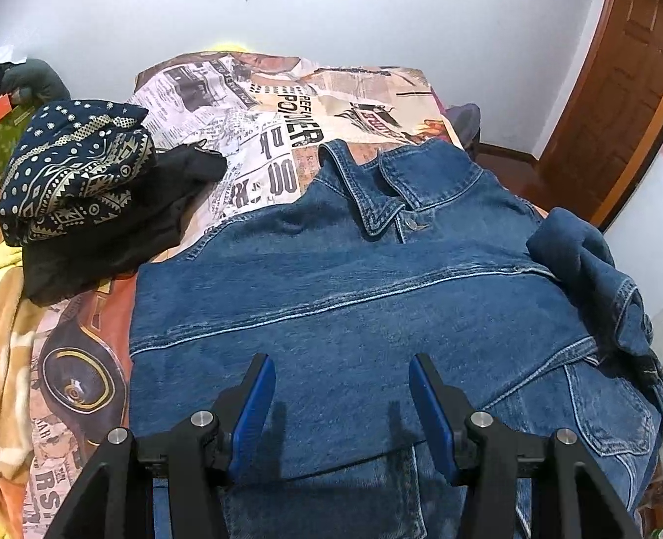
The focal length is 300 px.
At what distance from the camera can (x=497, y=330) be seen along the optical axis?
16.8cm

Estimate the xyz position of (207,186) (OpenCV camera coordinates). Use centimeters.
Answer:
(-15.5, -10.5, 34.6)

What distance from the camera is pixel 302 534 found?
10.6 cm

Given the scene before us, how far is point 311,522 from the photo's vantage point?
0.113 metres

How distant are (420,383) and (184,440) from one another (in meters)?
0.078

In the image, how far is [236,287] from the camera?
22.8cm

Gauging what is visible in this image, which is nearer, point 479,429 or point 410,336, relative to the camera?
point 479,429

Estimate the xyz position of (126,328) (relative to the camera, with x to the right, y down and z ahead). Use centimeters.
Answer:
(-20.5, 5.6, 24.8)

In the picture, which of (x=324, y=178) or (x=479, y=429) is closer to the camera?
(x=479, y=429)

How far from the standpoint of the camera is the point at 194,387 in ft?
0.557

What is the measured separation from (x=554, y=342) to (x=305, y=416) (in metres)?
0.165

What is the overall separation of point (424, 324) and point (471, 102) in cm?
176.4

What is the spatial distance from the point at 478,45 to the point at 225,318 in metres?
1.742

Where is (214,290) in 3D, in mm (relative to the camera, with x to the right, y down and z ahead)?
(-93, 16, 227)

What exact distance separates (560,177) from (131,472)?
2299 millimetres

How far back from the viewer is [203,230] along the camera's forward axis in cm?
31.3

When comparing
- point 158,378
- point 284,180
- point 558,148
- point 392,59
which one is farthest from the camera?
point 558,148

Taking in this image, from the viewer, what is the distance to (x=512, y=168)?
1.678 meters

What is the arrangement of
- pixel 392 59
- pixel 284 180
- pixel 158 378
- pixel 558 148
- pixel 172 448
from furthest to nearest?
1. pixel 558 148
2. pixel 392 59
3. pixel 284 180
4. pixel 158 378
5. pixel 172 448

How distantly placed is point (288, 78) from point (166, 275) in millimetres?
558

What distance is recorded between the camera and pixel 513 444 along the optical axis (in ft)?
0.190

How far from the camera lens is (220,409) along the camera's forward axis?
8.0cm

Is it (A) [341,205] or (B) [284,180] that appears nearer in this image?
(A) [341,205]
